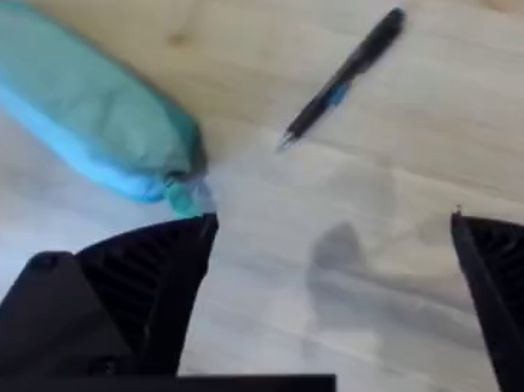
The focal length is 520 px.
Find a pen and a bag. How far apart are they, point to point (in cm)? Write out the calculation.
Pen: at (342, 76), depth ≈ 40.7 cm
Bag: at (59, 95), depth ≈ 35.7 cm
Gap across the image ≈ 19.6 cm
Depth gap = 40.7 − 35.7 = 5.0 cm
Distance = √(gap across the image² + depth gap²) = √(19.6² + 5.0²) = 20.2 cm
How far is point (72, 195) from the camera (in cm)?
43.6
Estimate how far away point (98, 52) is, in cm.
40.6
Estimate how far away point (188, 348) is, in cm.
41.3
